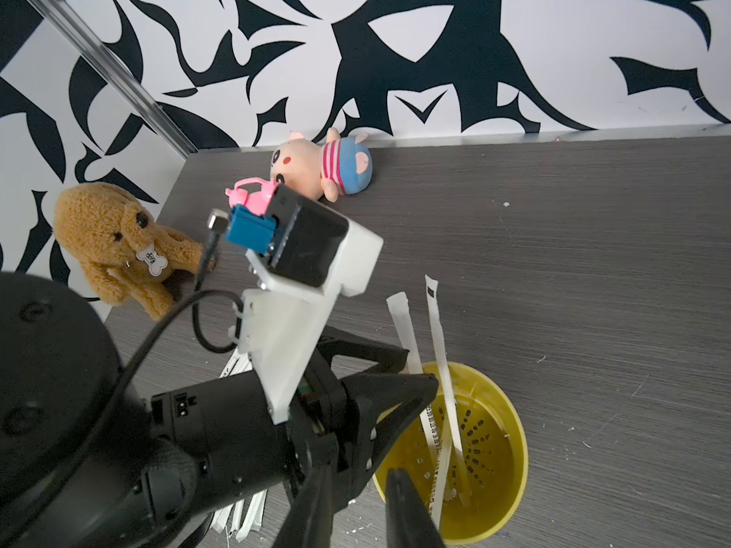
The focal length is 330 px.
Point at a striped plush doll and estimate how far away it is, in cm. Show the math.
Pixel: (330, 170)
Edges: (271, 160), (371, 168)
Size in the image = √((371 − 271)² + (168 − 160)²) = 100 px
Real size ≈ 16.1 cm
Distance = focal length × real size / size in the image = 330 × 16.1 / 100 = 53.1 cm
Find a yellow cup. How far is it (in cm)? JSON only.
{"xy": [490, 425], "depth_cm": 27.2}
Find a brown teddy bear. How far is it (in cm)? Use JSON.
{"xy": [128, 251], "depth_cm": 49.0}
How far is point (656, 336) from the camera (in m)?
0.36
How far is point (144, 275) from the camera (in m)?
0.54
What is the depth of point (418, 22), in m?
0.43
